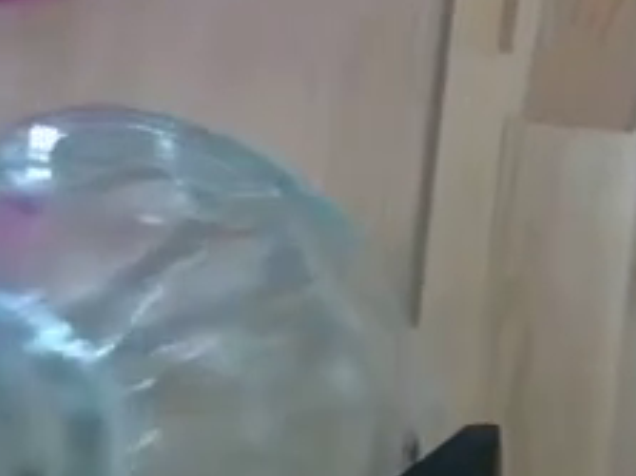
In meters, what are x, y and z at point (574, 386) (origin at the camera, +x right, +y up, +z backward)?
(0.077, -0.045, -0.269)

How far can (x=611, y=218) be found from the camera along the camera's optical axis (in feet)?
0.91

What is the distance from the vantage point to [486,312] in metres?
0.28

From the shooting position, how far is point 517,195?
285 millimetres

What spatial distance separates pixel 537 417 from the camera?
0.885ft

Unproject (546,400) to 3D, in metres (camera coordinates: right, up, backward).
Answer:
(0.068, -0.049, -0.270)

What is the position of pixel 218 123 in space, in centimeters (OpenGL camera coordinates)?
(-1.4, 1.7, -15.2)

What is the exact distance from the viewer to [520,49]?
0.29m

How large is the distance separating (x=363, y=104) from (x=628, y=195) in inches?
6.15

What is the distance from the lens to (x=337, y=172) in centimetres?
14.6

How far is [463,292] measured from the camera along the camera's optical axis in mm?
283

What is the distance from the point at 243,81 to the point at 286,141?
0.47 inches

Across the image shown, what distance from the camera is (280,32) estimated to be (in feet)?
0.50

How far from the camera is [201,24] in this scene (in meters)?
0.16
